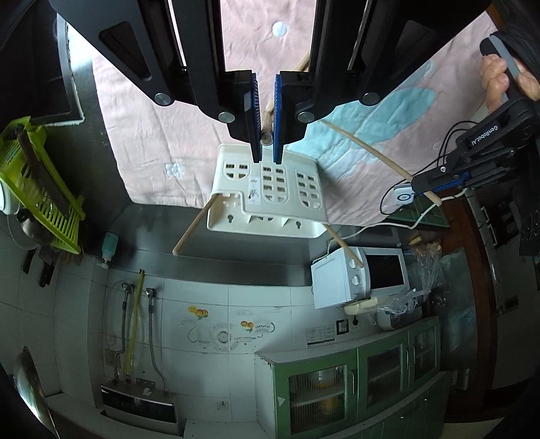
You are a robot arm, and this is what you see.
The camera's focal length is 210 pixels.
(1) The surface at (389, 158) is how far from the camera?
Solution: ~392 mm
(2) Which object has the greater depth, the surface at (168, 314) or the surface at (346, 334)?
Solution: the surface at (346, 334)
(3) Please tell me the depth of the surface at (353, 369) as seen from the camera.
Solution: ~619 mm
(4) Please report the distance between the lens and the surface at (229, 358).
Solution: ~798 mm
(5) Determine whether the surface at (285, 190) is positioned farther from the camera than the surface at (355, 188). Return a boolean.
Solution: false
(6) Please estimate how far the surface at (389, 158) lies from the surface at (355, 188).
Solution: ~125 mm
